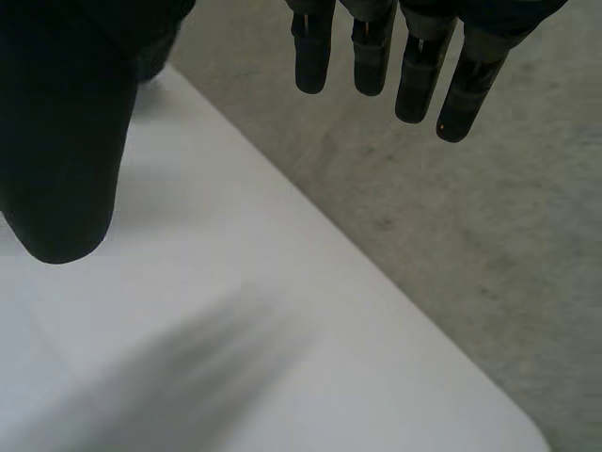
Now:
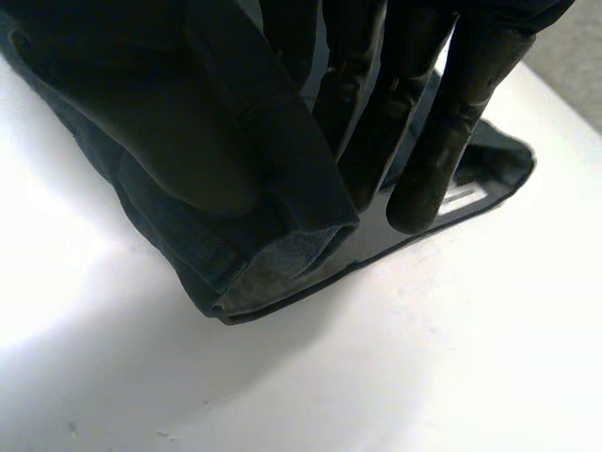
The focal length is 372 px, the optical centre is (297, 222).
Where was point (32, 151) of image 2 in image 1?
out of view
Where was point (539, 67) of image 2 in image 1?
[326, 209]
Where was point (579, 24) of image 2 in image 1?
[348, 179]
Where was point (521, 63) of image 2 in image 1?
[312, 205]
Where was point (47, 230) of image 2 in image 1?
out of view
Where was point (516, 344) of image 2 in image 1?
out of view
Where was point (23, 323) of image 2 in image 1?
out of view
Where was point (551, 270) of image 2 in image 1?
out of view
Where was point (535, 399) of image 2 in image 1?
out of view
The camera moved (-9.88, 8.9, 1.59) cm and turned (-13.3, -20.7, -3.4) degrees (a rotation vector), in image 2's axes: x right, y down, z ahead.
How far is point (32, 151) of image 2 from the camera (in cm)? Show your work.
Match in image 1: out of view, so can't triangulate
Depth by eye ~ 19.4 cm
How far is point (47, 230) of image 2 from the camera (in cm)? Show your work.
Match in image 1: out of view, so can't triangulate
Depth by eye ~ 17.8 cm
